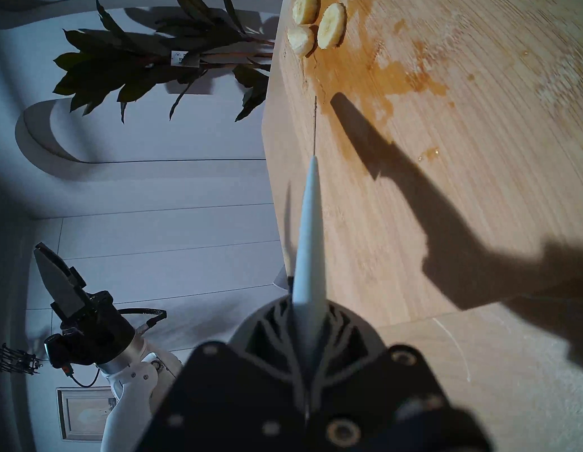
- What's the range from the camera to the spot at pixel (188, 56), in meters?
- 1.148 m
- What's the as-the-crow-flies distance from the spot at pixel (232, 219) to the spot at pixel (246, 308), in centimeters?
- 82.4 cm
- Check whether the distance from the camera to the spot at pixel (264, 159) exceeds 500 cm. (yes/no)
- no
